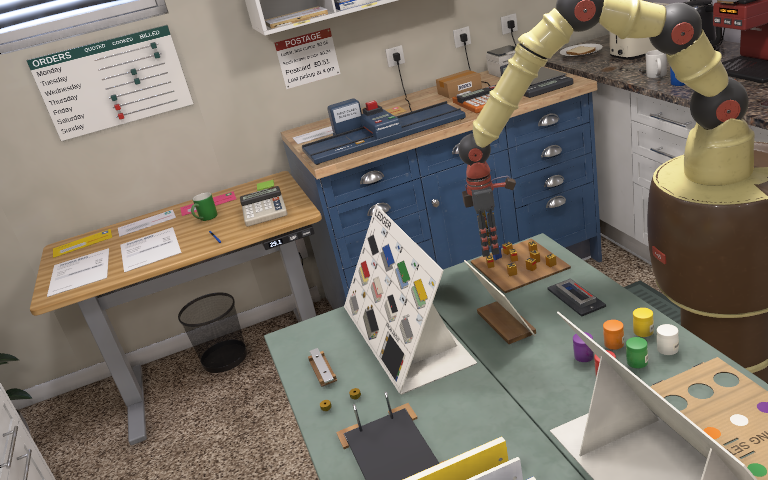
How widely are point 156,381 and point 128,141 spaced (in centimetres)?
110.9

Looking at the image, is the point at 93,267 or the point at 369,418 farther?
the point at 93,267

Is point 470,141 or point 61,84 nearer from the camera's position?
point 470,141

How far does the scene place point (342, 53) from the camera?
3.129 meters

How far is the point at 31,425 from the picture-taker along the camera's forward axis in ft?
10.131

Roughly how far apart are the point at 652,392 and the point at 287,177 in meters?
2.306

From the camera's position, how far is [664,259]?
70.81 inches

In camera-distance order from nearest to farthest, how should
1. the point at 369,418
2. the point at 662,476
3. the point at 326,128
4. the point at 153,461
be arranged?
the point at 662,476
the point at 369,418
the point at 153,461
the point at 326,128

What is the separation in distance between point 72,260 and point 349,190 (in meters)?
1.138

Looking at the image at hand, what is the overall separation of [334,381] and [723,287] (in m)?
0.989

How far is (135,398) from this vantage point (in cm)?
301.6

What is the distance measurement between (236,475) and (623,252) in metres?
2.085

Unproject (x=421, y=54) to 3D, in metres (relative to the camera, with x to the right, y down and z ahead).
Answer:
(0.178, -0.878, 3.260)

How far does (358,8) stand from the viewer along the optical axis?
280.6cm

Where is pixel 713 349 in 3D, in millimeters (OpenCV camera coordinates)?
(695, 231, 1452)

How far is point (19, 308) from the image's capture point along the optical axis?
3.058 m

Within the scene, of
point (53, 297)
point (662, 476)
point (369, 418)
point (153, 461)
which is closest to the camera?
point (662, 476)

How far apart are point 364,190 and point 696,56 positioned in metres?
1.458

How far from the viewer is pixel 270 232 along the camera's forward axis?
2.624m

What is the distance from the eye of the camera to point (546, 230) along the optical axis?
3.180 meters

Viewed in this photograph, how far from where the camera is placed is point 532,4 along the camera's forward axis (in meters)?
3.360

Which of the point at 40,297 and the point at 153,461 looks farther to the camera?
the point at 153,461

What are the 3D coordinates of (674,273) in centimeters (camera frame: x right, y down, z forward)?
(75.5, 8.7, 178.9)
